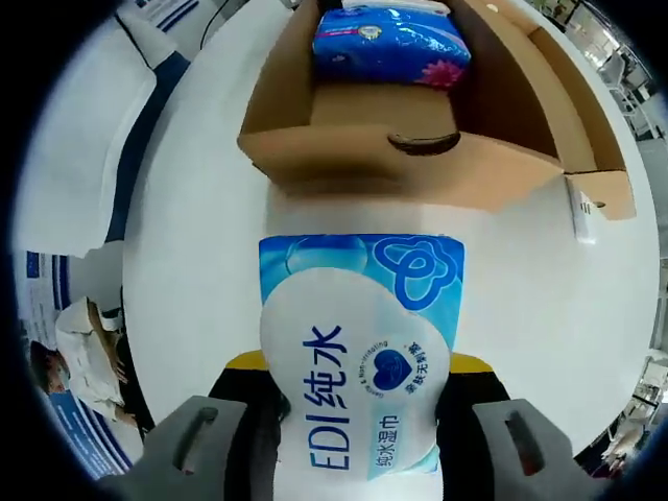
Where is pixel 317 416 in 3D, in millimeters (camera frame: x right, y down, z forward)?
(-11, 60, 66)

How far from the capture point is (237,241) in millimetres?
167

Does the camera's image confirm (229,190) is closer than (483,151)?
No

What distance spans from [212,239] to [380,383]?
17.7 cm

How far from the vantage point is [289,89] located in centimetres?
11.3

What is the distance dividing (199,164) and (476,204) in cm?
25.8

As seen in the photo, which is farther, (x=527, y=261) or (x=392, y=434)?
(x=527, y=261)

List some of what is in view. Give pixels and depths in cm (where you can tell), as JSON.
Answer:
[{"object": "blue tissue pack", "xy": [391, 42]}, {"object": "white table", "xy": [198, 261], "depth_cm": 17.0}, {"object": "open cardboard box", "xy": [344, 157], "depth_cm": 9.5}]

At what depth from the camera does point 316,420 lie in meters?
0.066

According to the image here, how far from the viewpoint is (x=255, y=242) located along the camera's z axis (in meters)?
0.165

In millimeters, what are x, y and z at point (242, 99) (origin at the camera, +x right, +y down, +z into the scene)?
(-117, -175, 180)

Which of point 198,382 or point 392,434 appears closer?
point 392,434

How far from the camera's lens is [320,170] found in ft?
0.364

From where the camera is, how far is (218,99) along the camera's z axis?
7.27 inches

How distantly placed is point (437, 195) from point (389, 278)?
3.65 inches

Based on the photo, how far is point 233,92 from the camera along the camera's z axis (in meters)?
0.183

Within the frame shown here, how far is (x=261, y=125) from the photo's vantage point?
9.0 cm

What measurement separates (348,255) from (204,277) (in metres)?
0.163
